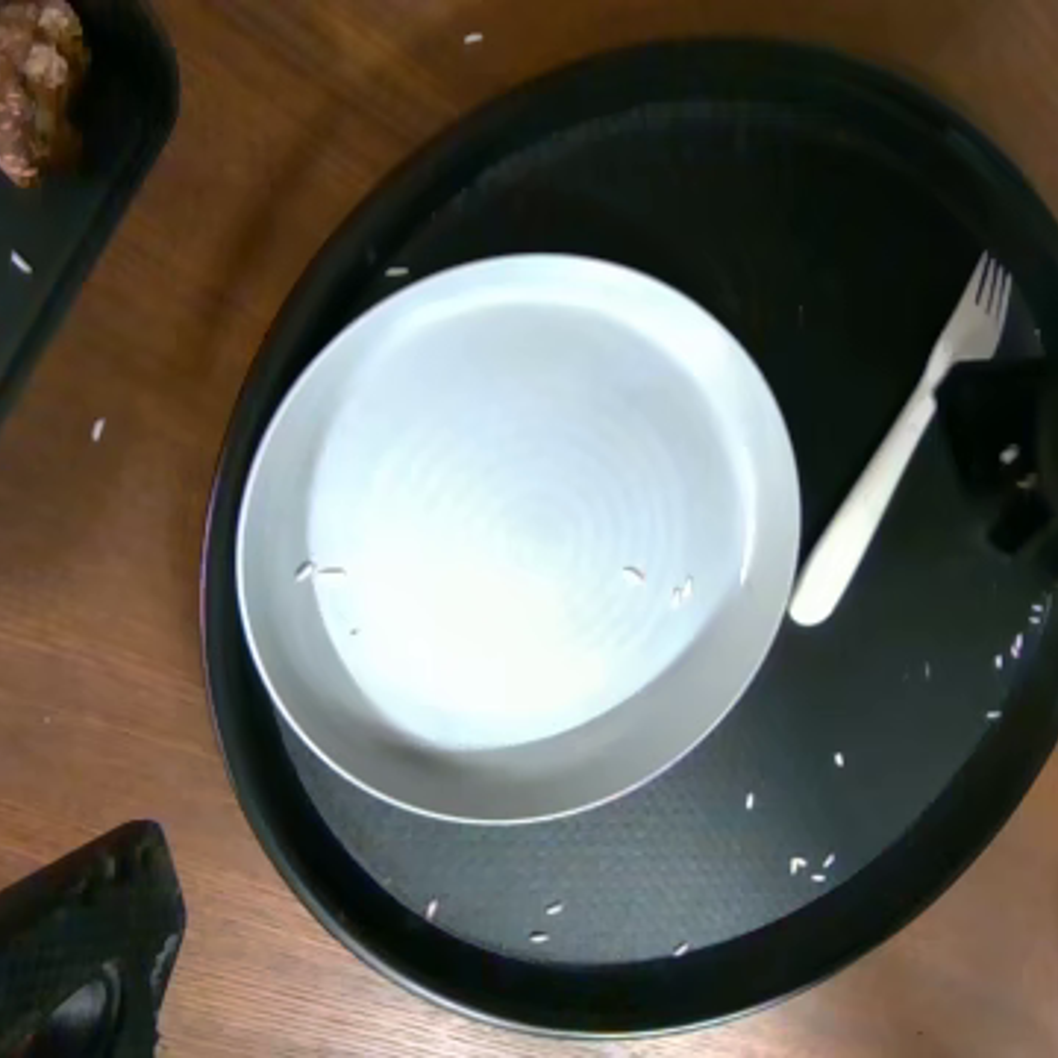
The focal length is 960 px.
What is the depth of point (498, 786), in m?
0.339
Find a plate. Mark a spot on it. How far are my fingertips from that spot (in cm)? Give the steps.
Where the fingertips would meet: pixel (643, 869), depth ≈ 9.5 cm
Plate: pixel (518, 527), depth ≈ 32.1 cm
Forward = object depth - fingertip depth = 32.1 - 9.5 = 22.6 cm
Right of the fingertips ≈ -4.4 cm
Down from the fingertips ≈ -3.5 cm
Straight-line distance = √(forward² + right² + down²) = √(22.6² + (-4.4)² + (-3.5)²) = 23.3 cm
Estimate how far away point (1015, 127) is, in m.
0.371
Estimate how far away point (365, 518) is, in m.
0.300
